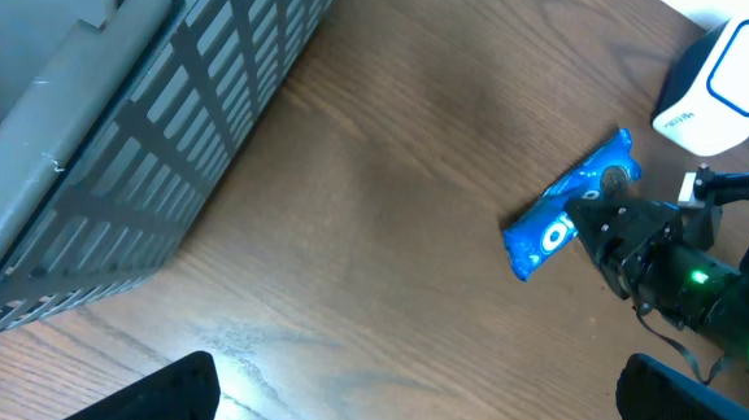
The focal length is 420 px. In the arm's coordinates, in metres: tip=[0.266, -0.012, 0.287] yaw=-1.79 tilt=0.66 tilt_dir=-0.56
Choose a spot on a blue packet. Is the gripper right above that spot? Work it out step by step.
Blue packet: at (544, 231)
Where the gripper would land: (330, 313)
Offset right in the image ≈ 0.194 m
Offset up in the image ≈ 0.079 m
Image right, in the arm's axes = (cos(yaw), sin(yaw)) = (cos(-1.79), sin(-1.79)) = (-0.217, -0.976)
Image up, in the arm's axes = (-sin(yaw), cos(yaw)) = (0.976, -0.217)
Move = offset right * image right + offset up * image up = 0.194 * (-0.217, -0.976) + 0.079 * (0.976, -0.217) = (0.035, -0.206) m
Goal = tip + move = (0.266, -0.012) + (0.035, -0.206) = (0.301, -0.218) m
Length of the move = sqrt(0.035^2 + (-0.206)^2) = 0.209 m
Lined up (within 0.02 m)? 0.209 >= 0.02, so no
